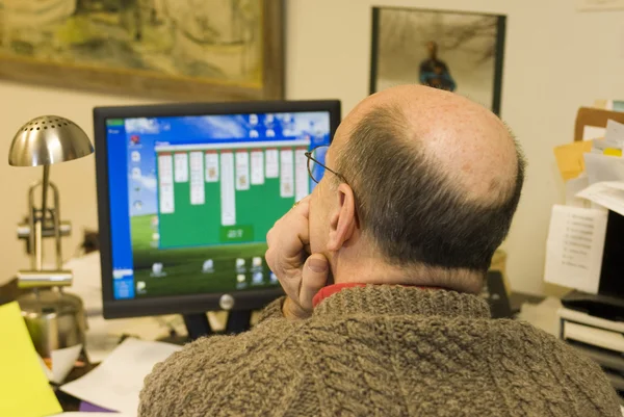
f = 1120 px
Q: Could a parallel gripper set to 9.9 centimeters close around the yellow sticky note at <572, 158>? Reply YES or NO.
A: YES
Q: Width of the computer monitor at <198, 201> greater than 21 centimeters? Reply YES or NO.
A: YES
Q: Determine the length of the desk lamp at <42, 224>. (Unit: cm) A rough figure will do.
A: about 37 centimeters
